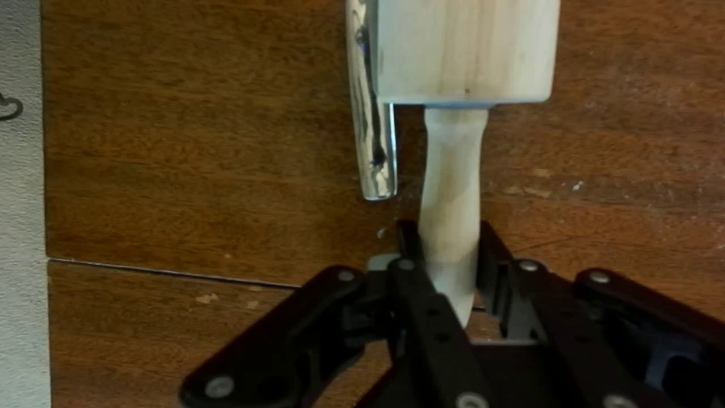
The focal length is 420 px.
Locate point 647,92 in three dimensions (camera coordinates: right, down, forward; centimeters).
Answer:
(11.6, -4.7, 17.1)

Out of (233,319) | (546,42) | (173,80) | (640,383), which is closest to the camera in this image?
(640,383)

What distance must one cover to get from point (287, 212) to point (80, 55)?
4.13 inches

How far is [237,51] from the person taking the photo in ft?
0.553

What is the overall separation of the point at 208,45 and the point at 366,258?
4.34 inches

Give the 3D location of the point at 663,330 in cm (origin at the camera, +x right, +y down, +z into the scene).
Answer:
(7.2, 3.0, 10.1)

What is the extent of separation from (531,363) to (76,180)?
189mm

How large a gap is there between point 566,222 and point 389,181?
3.15 inches

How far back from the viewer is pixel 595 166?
177 mm

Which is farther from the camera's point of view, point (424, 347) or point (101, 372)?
point (101, 372)

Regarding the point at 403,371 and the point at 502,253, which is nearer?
the point at 403,371

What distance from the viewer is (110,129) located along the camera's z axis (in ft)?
0.574

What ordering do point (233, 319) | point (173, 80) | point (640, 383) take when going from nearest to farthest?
point (640, 383) → point (173, 80) → point (233, 319)

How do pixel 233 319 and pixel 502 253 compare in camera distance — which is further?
pixel 233 319

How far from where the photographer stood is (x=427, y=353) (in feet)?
0.272

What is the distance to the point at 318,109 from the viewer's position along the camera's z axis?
0.567ft

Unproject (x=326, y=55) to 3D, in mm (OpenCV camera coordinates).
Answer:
(-16, -61, 169)

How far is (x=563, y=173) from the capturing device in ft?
0.581

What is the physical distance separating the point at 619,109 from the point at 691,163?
0.040m

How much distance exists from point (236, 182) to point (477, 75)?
108mm

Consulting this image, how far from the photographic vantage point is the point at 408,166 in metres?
0.177

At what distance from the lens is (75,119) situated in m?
0.174

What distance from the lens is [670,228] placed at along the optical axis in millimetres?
182
